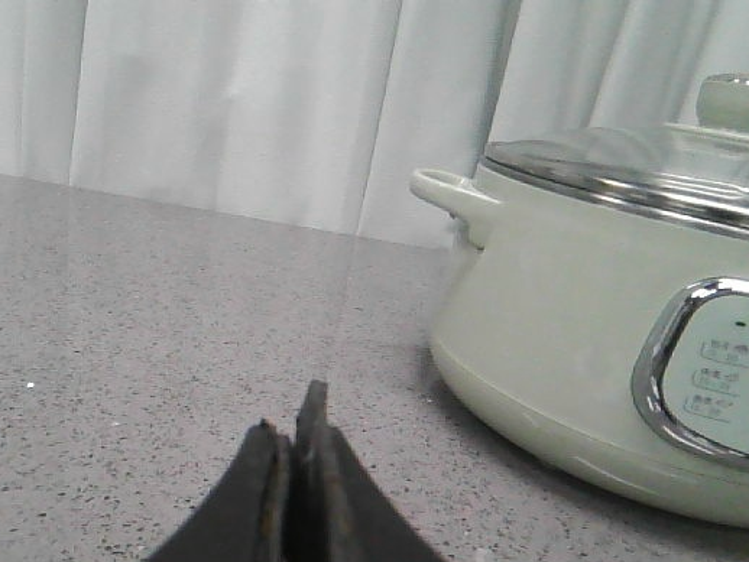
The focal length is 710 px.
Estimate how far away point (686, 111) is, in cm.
74.7
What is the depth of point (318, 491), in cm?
10.1
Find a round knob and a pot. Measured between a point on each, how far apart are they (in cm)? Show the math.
Round knob: at (730, 104), depth ~ 34.7 cm
Pot: at (592, 360), depth ~ 30.3 cm
Offset in the image plane ~ 14.8 cm
Depth offset = 34.7 - 30.3 = 4.4 cm
Straight-line distance = sqrt(offset in the image plane**2 + depth offset**2) = sqrt(14.8**2 + 4.4**2) = 15.4 cm
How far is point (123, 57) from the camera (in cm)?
72.5
